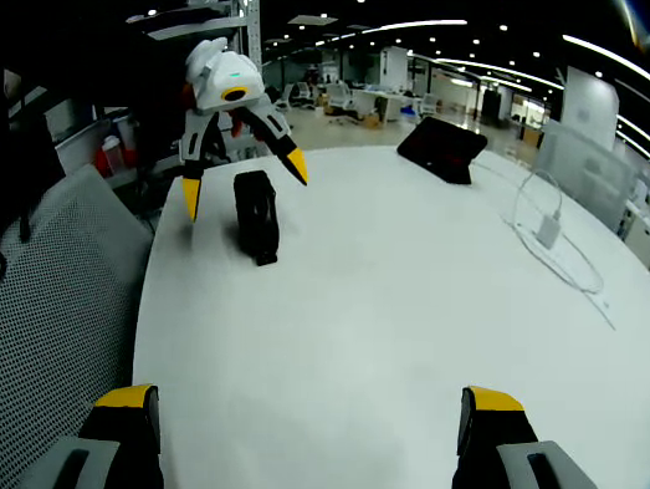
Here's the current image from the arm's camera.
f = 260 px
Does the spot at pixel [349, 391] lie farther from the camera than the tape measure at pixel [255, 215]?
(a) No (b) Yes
a

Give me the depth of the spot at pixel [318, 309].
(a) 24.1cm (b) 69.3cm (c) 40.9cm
a

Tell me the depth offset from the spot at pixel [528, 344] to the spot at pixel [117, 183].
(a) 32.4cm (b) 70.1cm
b

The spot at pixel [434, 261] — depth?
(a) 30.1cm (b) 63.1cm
a

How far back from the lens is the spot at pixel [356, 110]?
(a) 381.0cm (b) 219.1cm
a

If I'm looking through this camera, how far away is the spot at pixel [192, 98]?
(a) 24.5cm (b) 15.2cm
a

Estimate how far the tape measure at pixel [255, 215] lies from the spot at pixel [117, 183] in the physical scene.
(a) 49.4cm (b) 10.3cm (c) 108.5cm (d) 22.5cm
c

